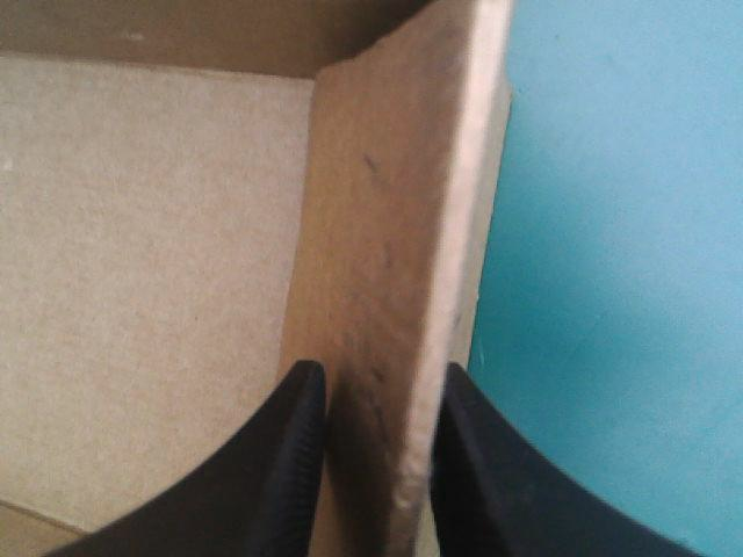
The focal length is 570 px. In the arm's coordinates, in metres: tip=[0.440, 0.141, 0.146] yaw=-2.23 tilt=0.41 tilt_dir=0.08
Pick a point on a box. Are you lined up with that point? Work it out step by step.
Box: at (249, 186)
Where the gripper would land: (376, 402)
Gap right in the image ≈ -0.062 m
Gap up in the image ≈ 0.048 m
Image right, in the arm's axes = (cos(yaw), sin(yaw)) = (cos(-2.23), sin(-2.23)) = (-0.612, -0.790)
Image up, in the arm's axes = (-sin(yaw), cos(yaw)) = (0.790, -0.612)
Move = gap right · image right + gap up · image up = -0.062 · (-0.612, -0.790) + 0.048 · (0.790, -0.612) = (0.076, 0.020) m
New position = tip + move = (0.440, 0.141) + (0.076, 0.020) = (0.516, 0.161) m
Length of the move = √(0.076² + 0.020²) = 0.079 m
Lined up (within 0.02 m)? 0.079 ≥ 0.02, so no
